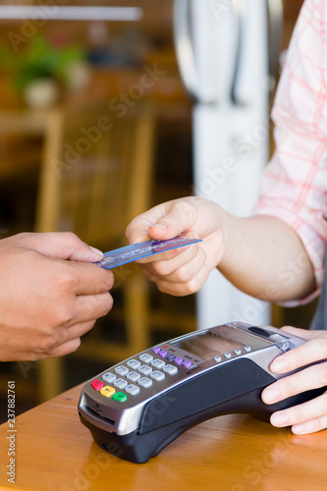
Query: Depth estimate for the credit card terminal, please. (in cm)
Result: 71.6cm
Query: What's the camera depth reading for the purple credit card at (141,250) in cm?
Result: 77.8cm
